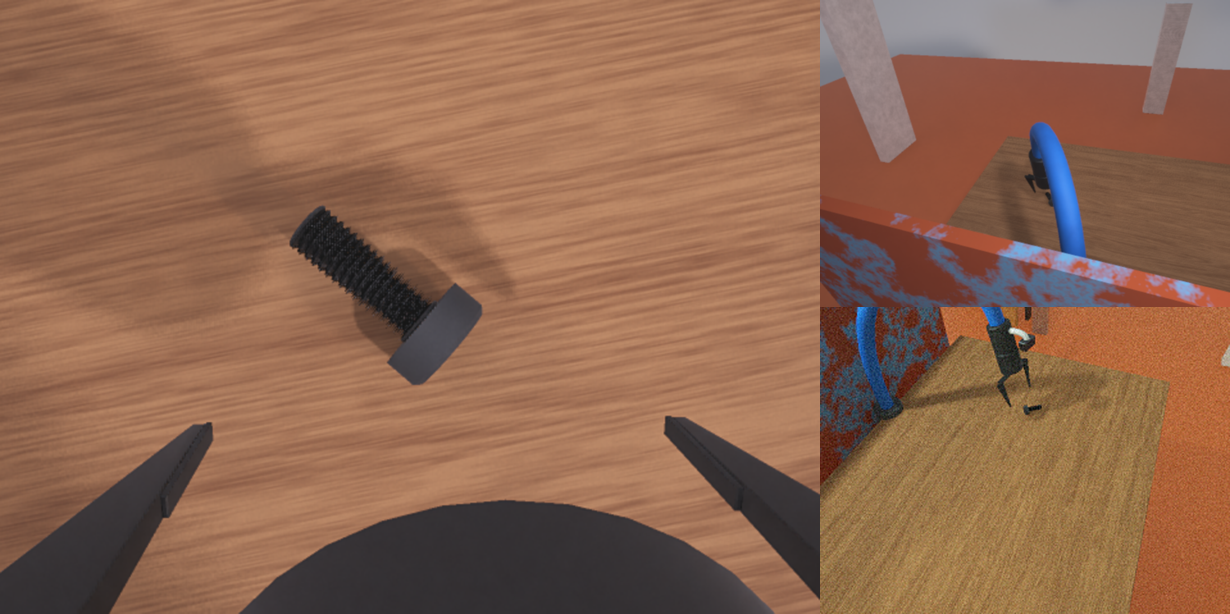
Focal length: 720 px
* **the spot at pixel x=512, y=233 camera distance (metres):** 0.226
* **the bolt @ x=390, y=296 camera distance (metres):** 0.204
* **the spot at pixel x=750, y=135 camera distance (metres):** 0.230
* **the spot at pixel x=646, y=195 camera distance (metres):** 0.228
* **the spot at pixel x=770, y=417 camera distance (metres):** 0.226
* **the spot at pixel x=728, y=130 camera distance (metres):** 0.230
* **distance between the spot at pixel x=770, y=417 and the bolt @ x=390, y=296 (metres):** 0.124
